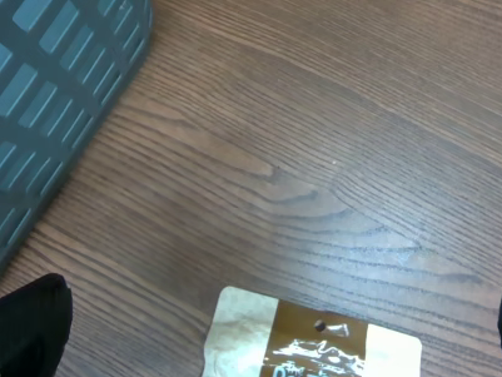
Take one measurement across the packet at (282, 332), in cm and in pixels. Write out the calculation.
Real size ≈ 14.1 cm
Edges: (209, 332), (398, 332)
Size in pixels = 398 - 209 = 189 px
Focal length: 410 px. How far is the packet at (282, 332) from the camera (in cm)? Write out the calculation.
Distance = focal length * real size / size in pixels = 410 * 14.1 / 189 = 30.6 cm
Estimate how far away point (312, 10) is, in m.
0.361
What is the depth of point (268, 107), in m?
0.340
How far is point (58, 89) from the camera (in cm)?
22.8
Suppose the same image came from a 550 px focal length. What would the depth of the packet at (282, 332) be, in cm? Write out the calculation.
Distance = focal length * real size / size in pixels = 550 * 14.1 / 189 = 41.0 cm
